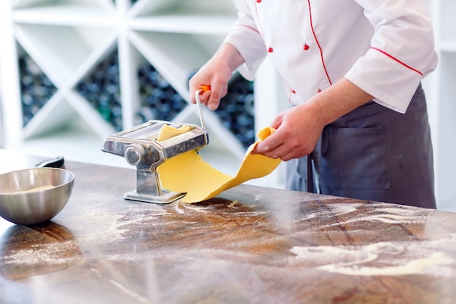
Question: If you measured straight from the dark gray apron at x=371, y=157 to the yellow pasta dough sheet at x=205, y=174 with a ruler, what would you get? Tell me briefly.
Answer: About 0.40 metres.

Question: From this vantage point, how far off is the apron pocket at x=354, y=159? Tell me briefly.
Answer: Estimated at 2.31 metres.

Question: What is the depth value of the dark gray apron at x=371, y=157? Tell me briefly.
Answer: Approximately 2.29 metres.

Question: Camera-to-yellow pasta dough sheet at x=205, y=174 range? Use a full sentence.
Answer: The yellow pasta dough sheet at x=205, y=174 sits about 2.09 metres away.

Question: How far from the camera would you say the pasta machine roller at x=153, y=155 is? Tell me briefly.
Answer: 2.01 metres.

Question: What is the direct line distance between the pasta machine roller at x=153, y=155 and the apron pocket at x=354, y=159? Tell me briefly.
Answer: Somewhere around 0.50 metres.

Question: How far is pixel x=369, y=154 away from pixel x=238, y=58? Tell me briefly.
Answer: Close to 0.38 metres.

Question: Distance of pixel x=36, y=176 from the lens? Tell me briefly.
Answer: Around 2.02 metres.

